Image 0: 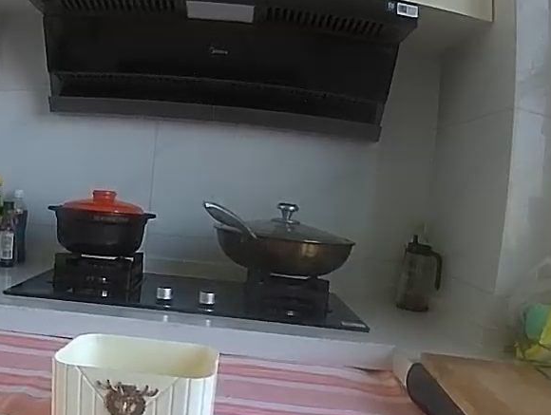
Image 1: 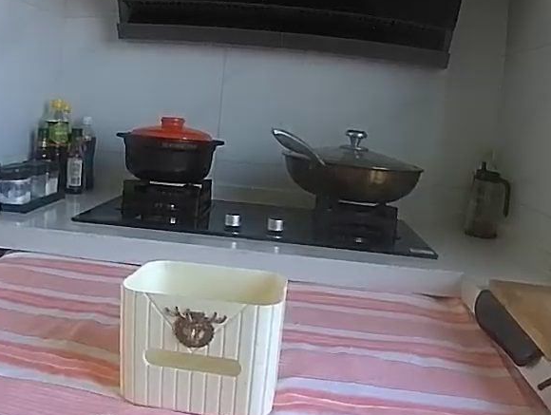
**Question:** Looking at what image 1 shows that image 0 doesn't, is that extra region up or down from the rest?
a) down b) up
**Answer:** a

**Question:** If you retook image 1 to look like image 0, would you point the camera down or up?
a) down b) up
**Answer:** b

